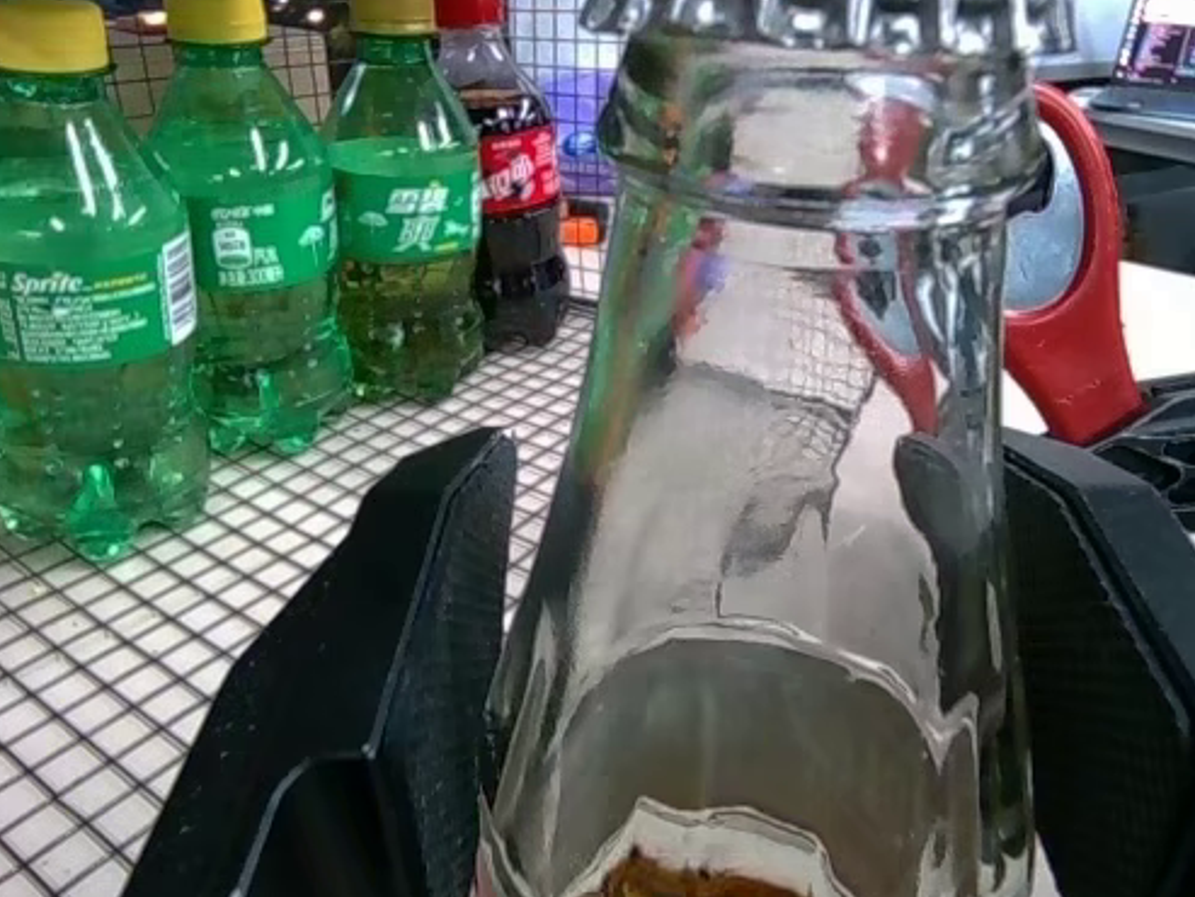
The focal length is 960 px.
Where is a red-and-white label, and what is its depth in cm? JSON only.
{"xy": [519, 175], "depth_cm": 41.3}
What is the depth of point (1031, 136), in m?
0.074
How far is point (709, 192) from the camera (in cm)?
7.3
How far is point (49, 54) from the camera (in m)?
0.241
